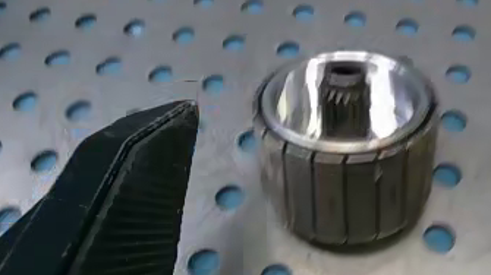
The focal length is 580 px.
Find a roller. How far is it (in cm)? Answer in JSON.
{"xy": [345, 144], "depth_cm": 10.8}
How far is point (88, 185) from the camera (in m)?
0.07
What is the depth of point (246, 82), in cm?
15.3
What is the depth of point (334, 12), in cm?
17.2
